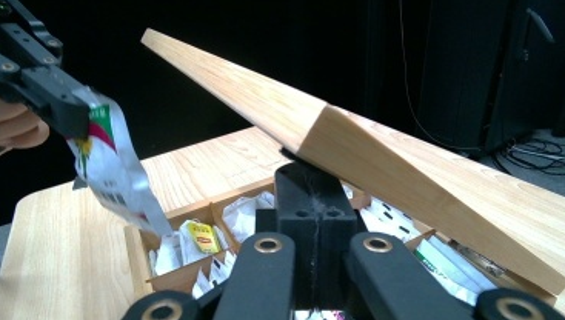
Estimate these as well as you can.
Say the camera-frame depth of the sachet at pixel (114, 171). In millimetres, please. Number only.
164

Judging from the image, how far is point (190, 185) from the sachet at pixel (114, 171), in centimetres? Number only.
33.3

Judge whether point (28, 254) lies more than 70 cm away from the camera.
Nope.

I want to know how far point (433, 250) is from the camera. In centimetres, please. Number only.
24.2

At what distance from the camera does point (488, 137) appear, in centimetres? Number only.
166.5

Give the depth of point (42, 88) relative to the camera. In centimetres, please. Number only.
16.6

